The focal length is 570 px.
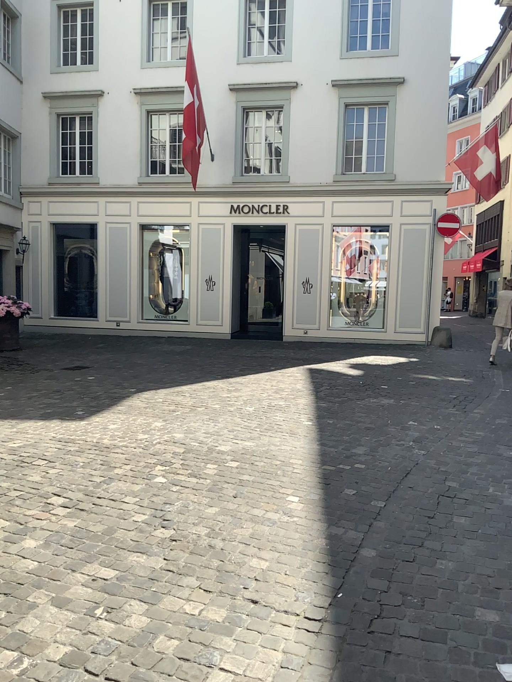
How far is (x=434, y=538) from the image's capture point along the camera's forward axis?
320cm

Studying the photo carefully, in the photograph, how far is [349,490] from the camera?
3.88m

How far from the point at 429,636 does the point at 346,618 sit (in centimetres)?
34

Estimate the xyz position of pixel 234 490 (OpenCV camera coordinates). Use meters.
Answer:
(-0.15, 1.01, 3.79)

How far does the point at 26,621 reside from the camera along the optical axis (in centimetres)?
234

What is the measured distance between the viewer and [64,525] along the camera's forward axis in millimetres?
3189

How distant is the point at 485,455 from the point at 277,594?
110 inches

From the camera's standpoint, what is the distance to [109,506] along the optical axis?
3.46 metres

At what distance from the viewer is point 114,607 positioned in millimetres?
2451

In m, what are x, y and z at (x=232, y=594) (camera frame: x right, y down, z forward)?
(-0.11, 1.16, 2.59)

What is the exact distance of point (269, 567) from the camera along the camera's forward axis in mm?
2830

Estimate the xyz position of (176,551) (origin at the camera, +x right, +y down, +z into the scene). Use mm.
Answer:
(-420, 1101, 2947)

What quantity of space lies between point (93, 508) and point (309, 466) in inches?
65.1

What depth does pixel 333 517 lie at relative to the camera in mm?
3449

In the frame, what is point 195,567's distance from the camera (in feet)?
9.18
